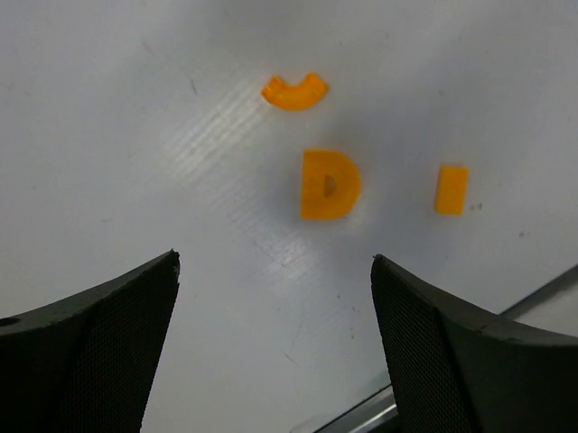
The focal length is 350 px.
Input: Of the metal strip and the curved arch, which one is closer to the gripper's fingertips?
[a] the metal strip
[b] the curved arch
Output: b
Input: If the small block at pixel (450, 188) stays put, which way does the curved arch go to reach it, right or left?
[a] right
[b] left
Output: a
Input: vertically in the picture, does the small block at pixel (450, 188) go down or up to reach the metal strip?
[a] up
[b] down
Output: b
